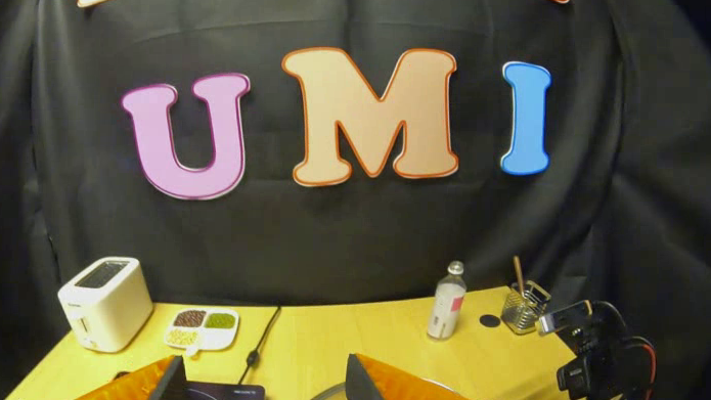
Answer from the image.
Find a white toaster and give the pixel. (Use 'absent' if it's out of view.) (105, 304)
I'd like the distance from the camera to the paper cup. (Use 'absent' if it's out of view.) absent
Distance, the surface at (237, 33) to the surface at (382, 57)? 293 mm.
